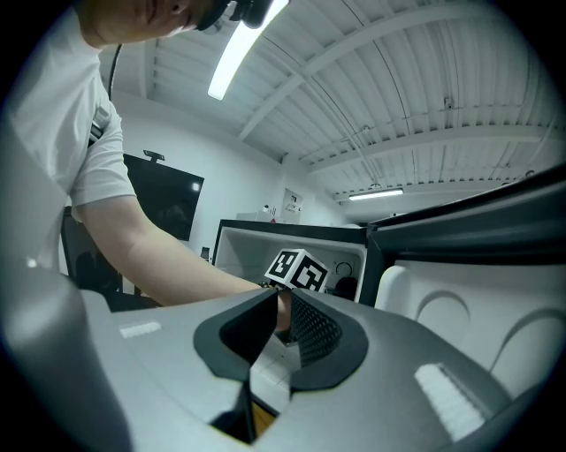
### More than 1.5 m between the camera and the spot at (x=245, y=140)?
Yes

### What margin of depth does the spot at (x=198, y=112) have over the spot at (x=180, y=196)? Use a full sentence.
The distance from the camera to the spot at (x=198, y=112) exceeds that to the spot at (x=180, y=196) by 0.29 m.

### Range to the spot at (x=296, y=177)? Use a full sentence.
The spot at (x=296, y=177) appears at a camera distance of 2.57 m.

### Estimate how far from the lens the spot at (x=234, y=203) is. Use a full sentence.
Looking through the camera, the spot at (x=234, y=203) is about 1.92 m away.

